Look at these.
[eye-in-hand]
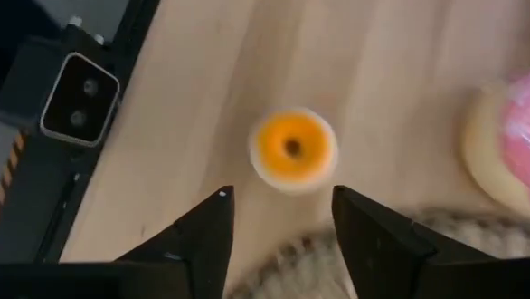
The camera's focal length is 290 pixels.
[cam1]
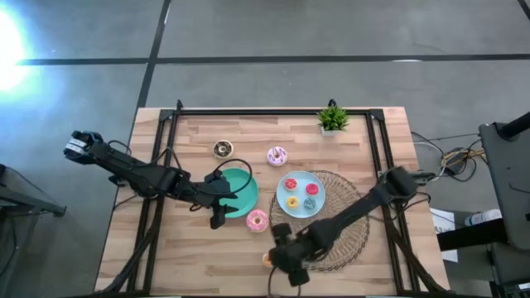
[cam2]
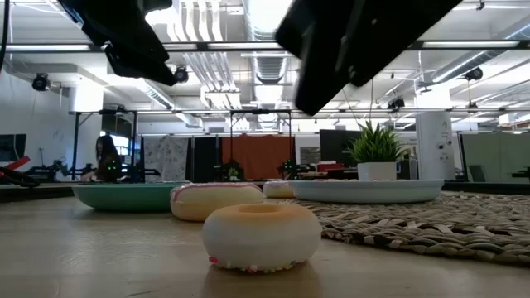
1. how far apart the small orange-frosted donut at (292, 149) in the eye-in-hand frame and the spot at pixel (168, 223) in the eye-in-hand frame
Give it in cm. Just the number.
8.4
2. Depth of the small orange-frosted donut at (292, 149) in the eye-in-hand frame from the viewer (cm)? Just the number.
15.9
